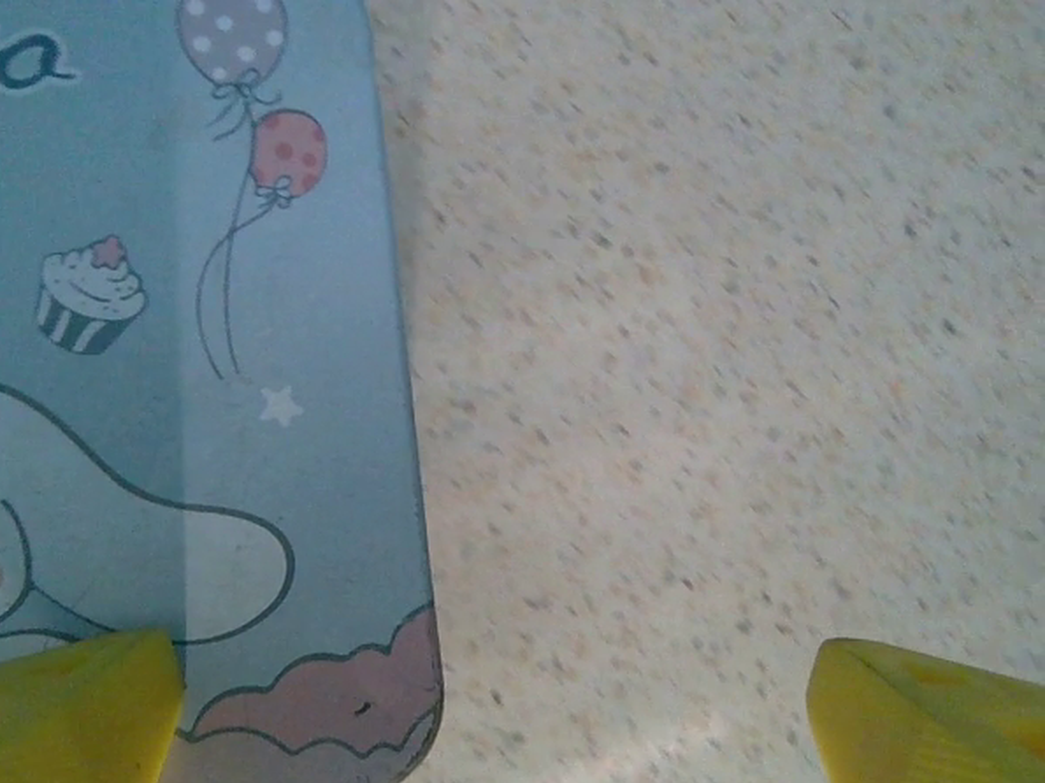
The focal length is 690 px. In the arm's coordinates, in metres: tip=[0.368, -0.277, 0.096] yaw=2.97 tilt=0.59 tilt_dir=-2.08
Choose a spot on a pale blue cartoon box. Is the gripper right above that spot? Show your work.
Pale blue cartoon box: pixel (169, 443)
Spot straight below the gripper: (424, 579)
Error right in the image ≈ -0.044 m
Error up in the image ≈ 0.031 m
Image right, in the arm's axes = (cos(yaw), sin(yaw)) = (cos(2.97), sin(2.97)) = (-0.985, 0.171)
Image up, in the arm's axes = (-sin(yaw), cos(yaw)) = (-0.171, -0.985)
Move = error right × image right + error up × image up = -0.044 × (-0.985, 0.171) + 0.031 × (-0.171, -0.985) = (0.038, -0.038) m
Target = tip + move = (0.368, -0.277) + (0.038, -0.038) = (0.406, -0.315) m
Length of the move = √(0.038² + (-0.038)²) = 0.054 m
Lined up (within 0.02 m)? 0.054 ≥ 0.02, so no
